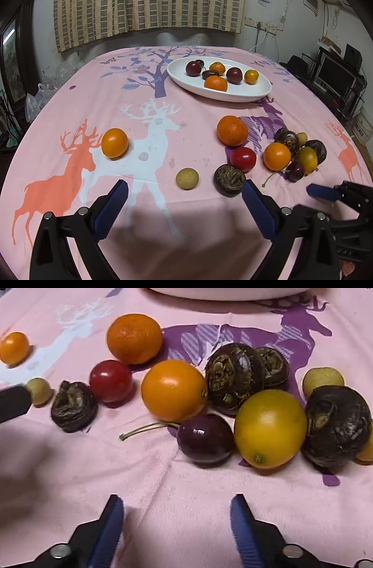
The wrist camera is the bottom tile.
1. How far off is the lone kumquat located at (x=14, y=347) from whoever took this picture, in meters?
0.236 m
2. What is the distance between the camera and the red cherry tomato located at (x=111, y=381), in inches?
6.6 in
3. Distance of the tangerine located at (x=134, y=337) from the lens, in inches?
7.2 in
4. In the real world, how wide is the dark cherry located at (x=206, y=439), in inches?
1.1 in
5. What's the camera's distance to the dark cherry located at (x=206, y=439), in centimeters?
12.9 cm
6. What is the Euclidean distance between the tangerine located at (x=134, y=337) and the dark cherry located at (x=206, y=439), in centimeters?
10.1 cm
